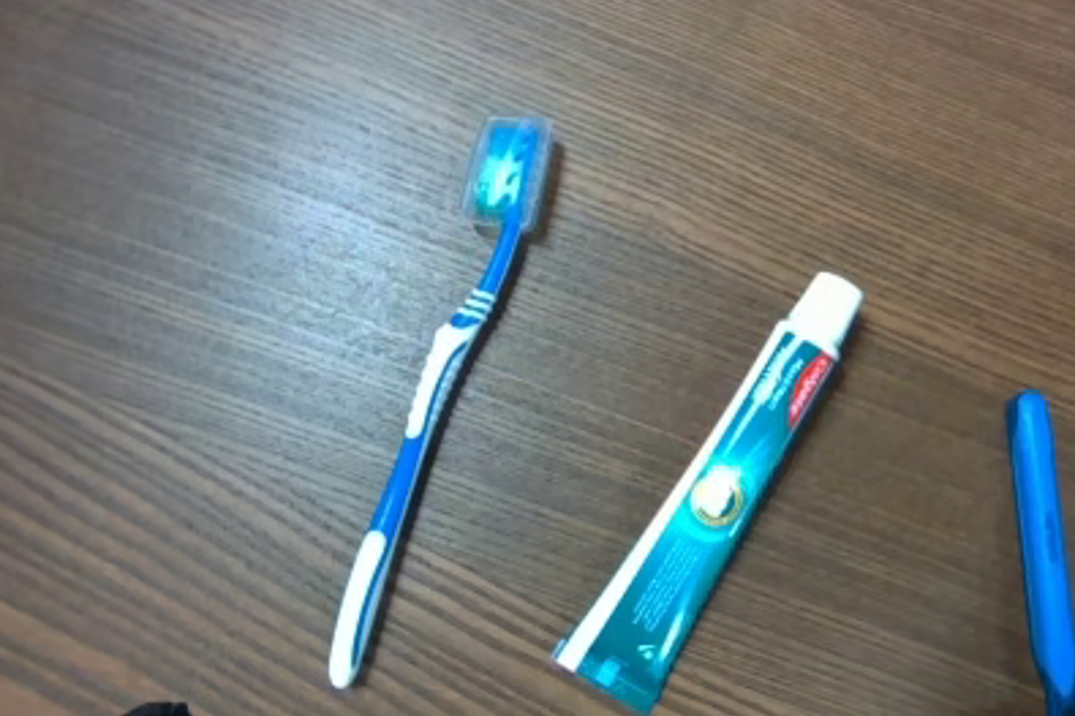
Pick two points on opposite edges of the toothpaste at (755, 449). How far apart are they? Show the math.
True size ≈ 14.2 cm
Edge pixels: (599, 685), (860, 293)
Size in pixels = sqrt((860 - 599)^2 + (685 - 293)^2) = 471 px
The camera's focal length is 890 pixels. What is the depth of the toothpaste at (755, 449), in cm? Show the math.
Depth = focal length * true size / size in pixels = 890 * 14.2 / 471 = 26.8 cm
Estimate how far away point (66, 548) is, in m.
0.28
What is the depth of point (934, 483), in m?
0.28
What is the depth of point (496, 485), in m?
0.28
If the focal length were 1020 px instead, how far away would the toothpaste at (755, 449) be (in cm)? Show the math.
Depth = focal length * true size / size in pixels = 1020 * 14.2 / 471 = 30.8 cm
